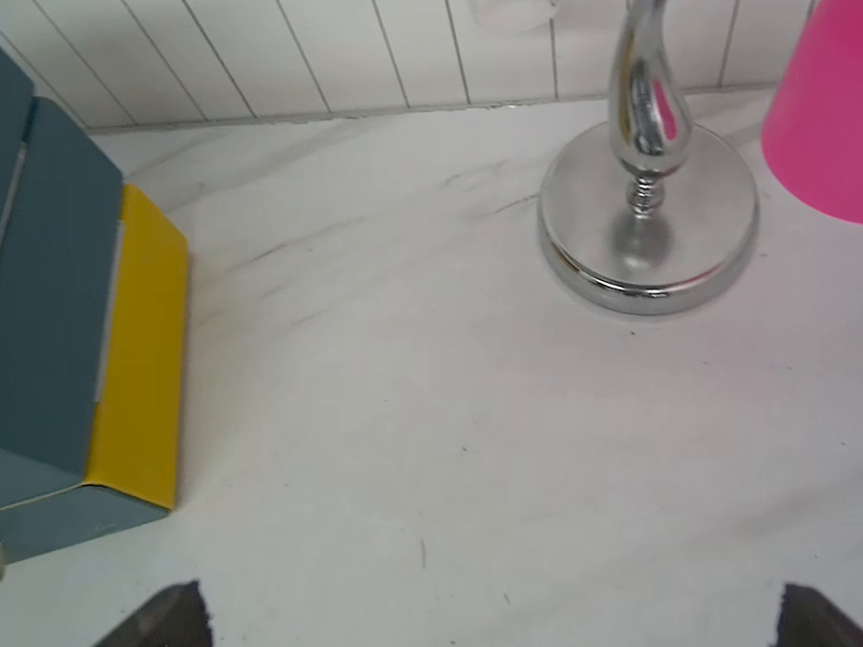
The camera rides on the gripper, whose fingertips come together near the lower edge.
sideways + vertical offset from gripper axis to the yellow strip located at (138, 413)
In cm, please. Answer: 21.8 cm to the left, 13.7 cm down
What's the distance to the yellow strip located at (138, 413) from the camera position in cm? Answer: 35.8 cm
